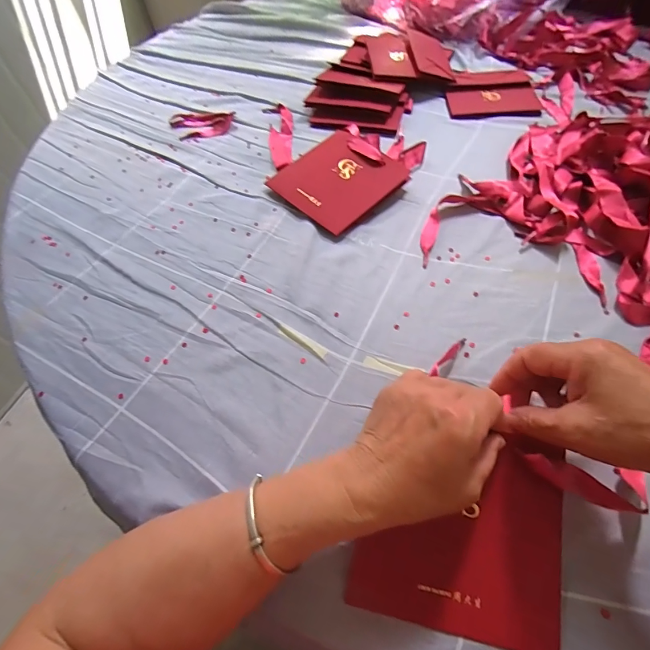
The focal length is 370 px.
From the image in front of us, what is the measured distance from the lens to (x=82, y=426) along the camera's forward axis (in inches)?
13.33

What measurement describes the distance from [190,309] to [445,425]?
0.976ft

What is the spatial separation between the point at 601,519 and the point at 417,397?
18.5 cm

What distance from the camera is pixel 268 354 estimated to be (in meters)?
0.368

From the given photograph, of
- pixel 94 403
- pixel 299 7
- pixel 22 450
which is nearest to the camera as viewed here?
pixel 94 403

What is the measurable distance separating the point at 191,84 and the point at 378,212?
1.714 ft

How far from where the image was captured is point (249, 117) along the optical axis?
2.069 feet

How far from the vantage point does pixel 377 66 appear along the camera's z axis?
64.0 cm

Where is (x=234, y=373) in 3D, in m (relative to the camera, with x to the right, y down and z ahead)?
(-0.087, 0.046, 0.359)

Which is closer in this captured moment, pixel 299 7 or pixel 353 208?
pixel 353 208

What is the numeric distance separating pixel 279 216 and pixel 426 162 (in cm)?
23.1

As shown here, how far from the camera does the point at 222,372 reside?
0.360 metres

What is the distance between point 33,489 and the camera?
134.0 centimetres

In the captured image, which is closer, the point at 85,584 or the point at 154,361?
the point at 85,584

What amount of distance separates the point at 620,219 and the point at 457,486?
0.385 m

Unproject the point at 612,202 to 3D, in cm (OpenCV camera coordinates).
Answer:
(33.0, -14.0, 43.0)

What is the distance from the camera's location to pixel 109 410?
348 mm

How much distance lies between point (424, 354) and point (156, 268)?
32.5 centimetres

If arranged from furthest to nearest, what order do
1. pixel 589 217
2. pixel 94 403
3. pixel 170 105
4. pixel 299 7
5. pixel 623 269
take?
pixel 299 7
pixel 170 105
pixel 589 217
pixel 623 269
pixel 94 403

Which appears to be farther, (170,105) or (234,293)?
(170,105)

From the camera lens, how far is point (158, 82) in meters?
0.740

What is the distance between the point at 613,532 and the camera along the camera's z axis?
277 millimetres

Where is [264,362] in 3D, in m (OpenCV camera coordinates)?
(-0.059, 0.037, 0.364)
